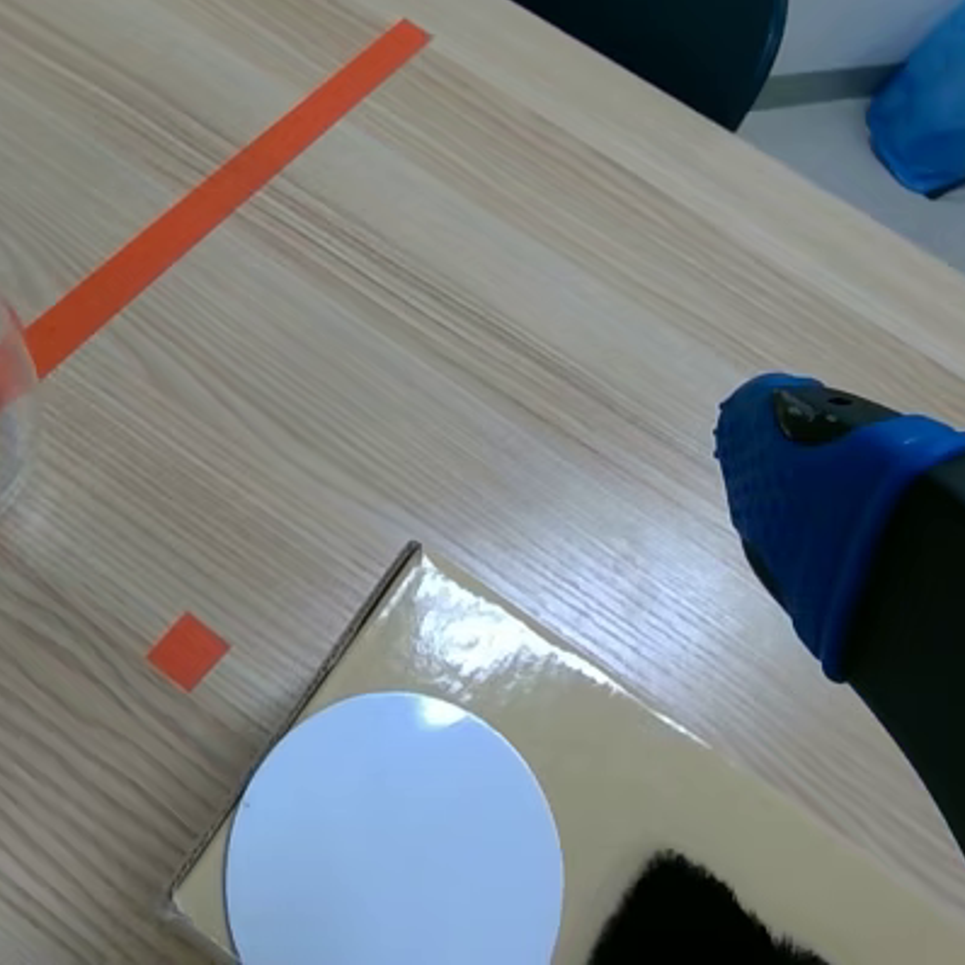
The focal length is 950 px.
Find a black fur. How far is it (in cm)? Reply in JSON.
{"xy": [716, 920], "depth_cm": 19.8}
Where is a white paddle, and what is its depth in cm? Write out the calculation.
Position in the image: (396, 842)
Opposite edges: (229, 828), (556, 828)
Span in pixels = 556 − 229 = 327 px
Physical span ≈ 6.9 cm
Depth = focal length × physical span / span in pixels = 950 × 6.9 / 327 = 20.0 cm
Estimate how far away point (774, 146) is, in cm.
170.7
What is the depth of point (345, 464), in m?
0.356
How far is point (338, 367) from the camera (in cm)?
37.8
